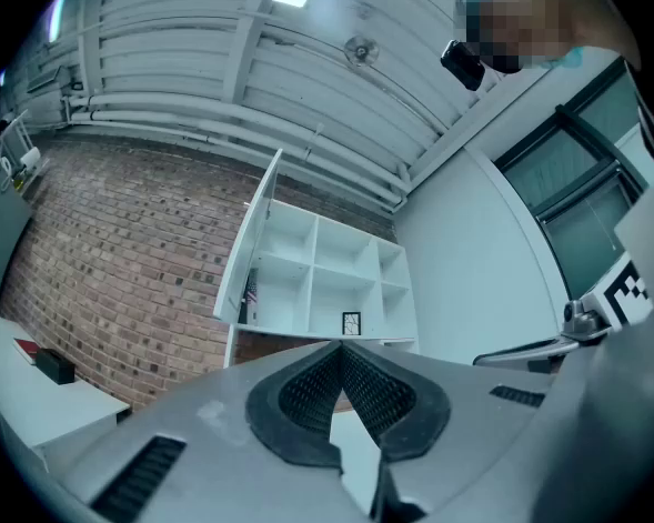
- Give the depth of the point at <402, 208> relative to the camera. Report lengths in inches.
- 68.8 inches
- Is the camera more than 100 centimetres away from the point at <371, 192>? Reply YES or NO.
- YES
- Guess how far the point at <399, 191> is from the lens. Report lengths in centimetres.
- 152.9 centimetres
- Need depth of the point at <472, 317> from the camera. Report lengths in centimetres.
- 87.8 centimetres
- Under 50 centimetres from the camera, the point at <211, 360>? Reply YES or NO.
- NO
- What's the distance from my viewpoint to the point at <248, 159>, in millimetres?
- 1254 millimetres
